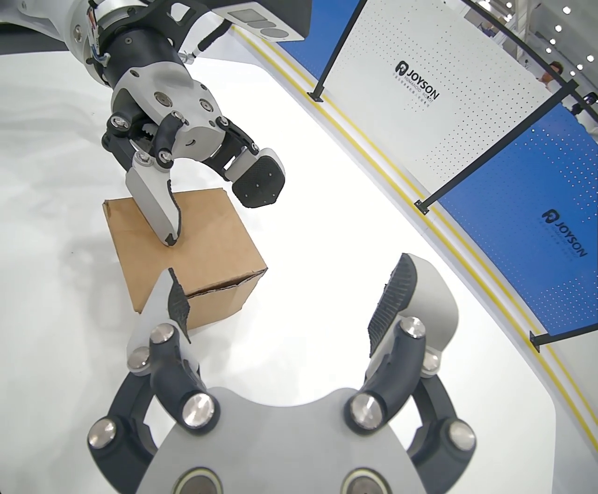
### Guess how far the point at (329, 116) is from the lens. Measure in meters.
2.100 m

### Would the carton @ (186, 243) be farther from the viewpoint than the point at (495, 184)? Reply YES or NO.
NO

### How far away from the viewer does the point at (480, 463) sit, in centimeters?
26.5 cm

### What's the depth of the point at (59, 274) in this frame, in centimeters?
18.3 cm

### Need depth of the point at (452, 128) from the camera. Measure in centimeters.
159.6 cm

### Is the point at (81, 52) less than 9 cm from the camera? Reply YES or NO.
NO

